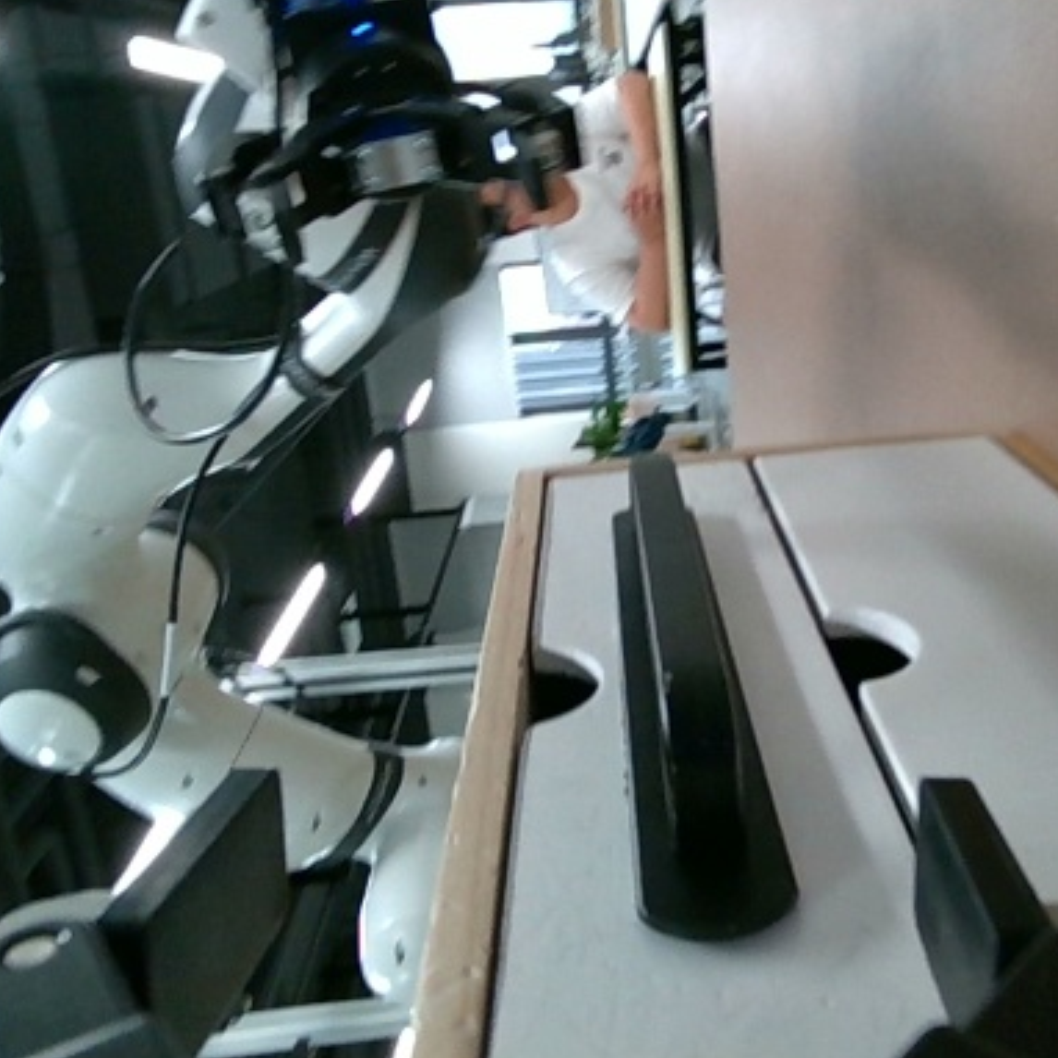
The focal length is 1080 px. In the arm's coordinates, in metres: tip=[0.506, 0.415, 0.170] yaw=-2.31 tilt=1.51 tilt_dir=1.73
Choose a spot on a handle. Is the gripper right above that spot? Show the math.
Handle: at (691, 710)
Where the gripper would land: right of the image
Error right in the image: about -0.020 m
Error up in the image: about -0.027 m
Image right, in the arm's axes = (cos(yaw), sin(yaw)) = (cos(-2.31), sin(-2.31)) = (-0.674, -0.739)
Image up, in the arm's axes = (-sin(yaw), cos(yaw)) = (0.739, -0.674)
Move = error right * image right + error up * image up = -0.020 * (-0.674, -0.739) + (-0.027) * (0.739, -0.674) = (-0.006, 0.033) m
Target = tip + move = (0.506, 0.415) + (-0.006, 0.033) = (0.500, 0.448) m
Distance to move = sqrt((-0.006)^2 + 0.033^2) = 0.034 m
Lined up (within 0.02 m)? 0.034 >= 0.02, so no
